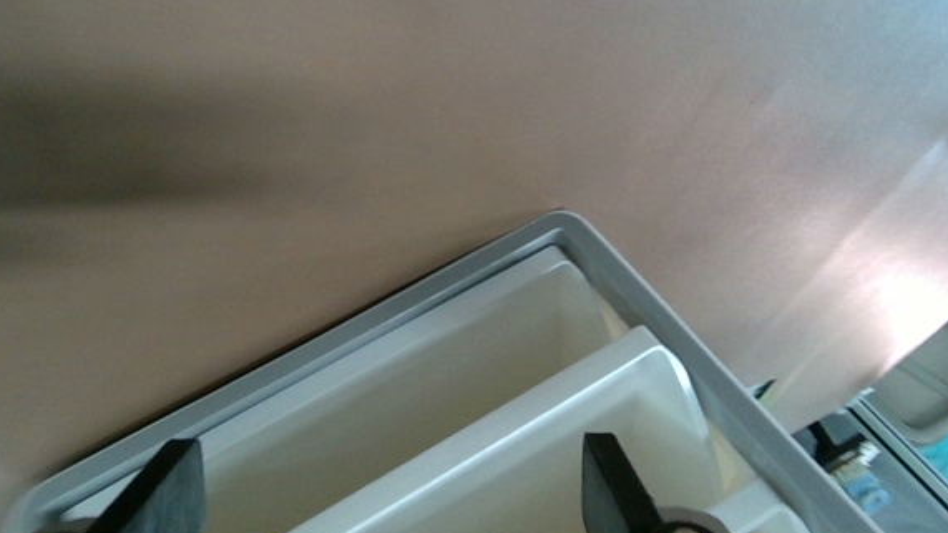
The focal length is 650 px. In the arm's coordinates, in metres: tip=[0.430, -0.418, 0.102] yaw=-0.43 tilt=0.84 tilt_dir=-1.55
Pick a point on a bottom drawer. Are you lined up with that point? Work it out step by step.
Bottom drawer: pixel (399, 381)
Going straight down, the gripper lands at: (269, 177)
Error right in the picture ≈ 0.027 m
Error up in the picture ≈ -0.110 m
Picture right, in the arm's axes = (cos(yaw), sin(yaw)) = (cos(-0.43), sin(-0.43)) = (0.909, -0.417)
Picture up, in the arm's axes = (-sin(yaw), cos(yaw)) = (0.417, 0.909)
Move = error right × picture right + error up × picture up = 0.027 × (0.909, -0.417) + (-0.110) × (0.417, 0.909) = (-0.021, -0.111) m
Goal = tip + move = (0.430, -0.418) + (-0.021, -0.111) = (0.409, -0.529) m
Length of the move = √((-0.021)² + (-0.111)²) = 0.113 m
Lined up (within 0.02 m)? 0.113 ≥ 0.02, so no
